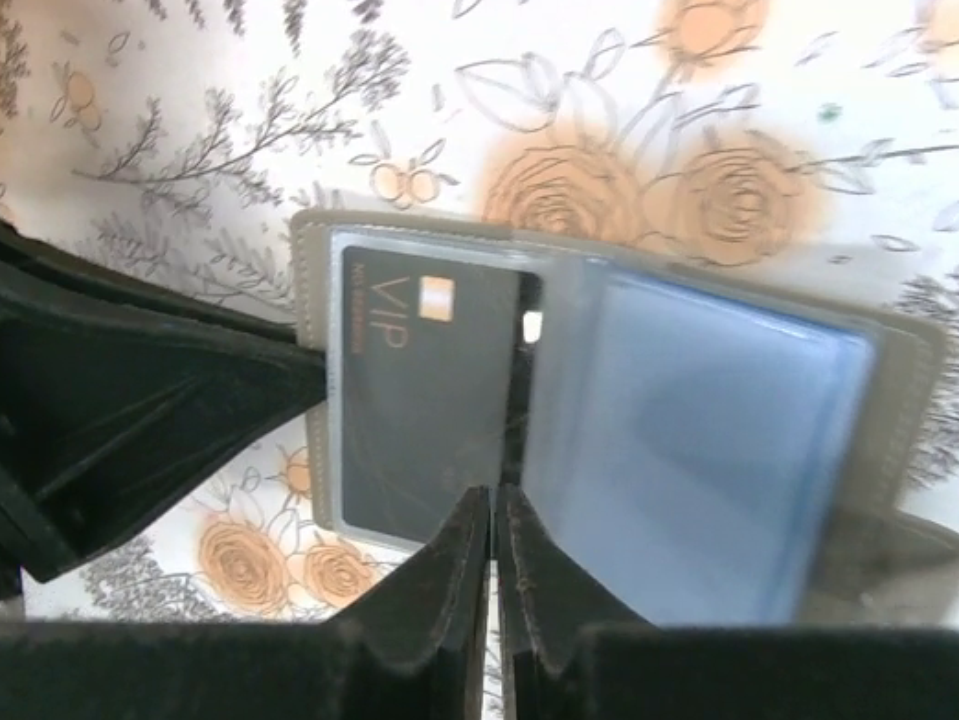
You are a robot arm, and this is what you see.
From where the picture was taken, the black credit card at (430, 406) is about 19.3 cm away.
